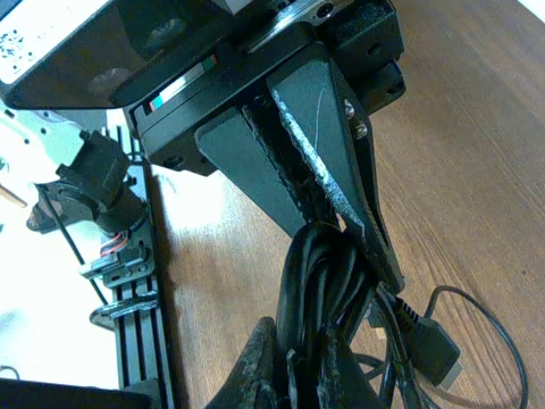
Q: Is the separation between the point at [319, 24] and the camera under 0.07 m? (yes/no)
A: no
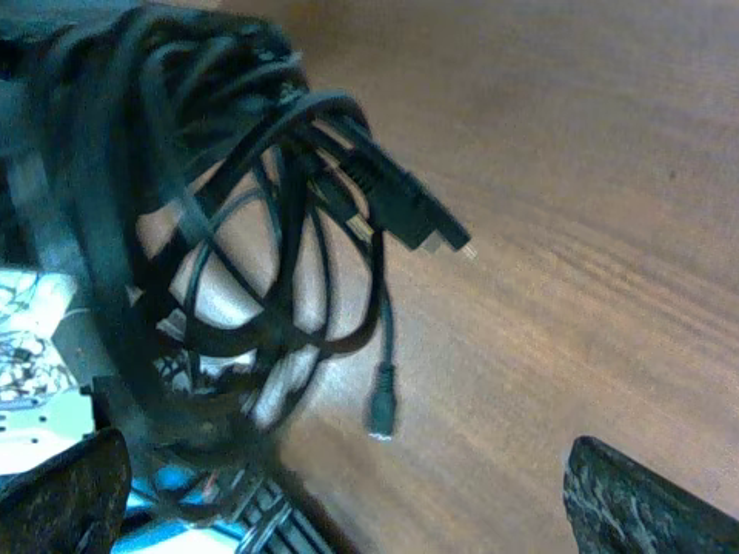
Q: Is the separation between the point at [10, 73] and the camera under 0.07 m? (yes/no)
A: no
